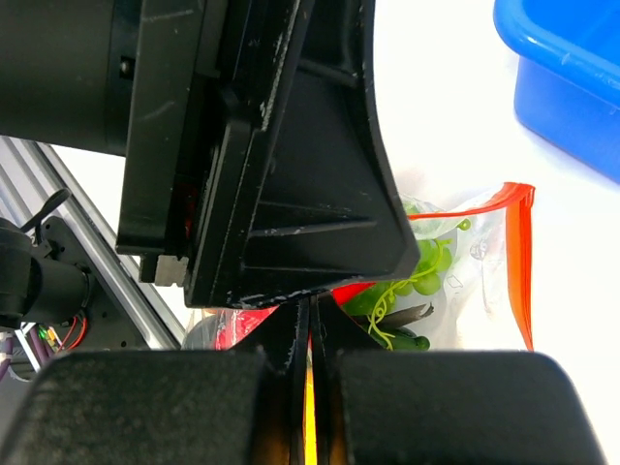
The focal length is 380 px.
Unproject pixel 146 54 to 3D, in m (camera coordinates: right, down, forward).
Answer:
(-0.031, -0.034, 0.069)

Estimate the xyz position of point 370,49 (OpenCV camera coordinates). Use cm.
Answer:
(1.2, -4.0, 8.0)

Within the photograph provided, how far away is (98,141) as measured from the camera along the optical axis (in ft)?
0.298

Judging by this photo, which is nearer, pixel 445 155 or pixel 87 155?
pixel 445 155

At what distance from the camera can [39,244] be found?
16.65 inches

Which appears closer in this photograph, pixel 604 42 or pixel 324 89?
pixel 324 89

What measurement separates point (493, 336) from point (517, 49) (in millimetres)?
202

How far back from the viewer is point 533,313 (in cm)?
29.0

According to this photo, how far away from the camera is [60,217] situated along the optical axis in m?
0.437

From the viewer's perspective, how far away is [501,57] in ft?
1.162

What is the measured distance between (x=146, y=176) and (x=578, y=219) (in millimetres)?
330

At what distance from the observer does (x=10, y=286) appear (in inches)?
11.65

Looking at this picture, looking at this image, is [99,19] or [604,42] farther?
[604,42]

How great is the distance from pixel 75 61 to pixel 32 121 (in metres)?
0.020

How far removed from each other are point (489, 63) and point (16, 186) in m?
0.563

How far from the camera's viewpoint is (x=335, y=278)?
117mm

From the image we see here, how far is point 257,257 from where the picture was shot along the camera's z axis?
10.0 centimetres
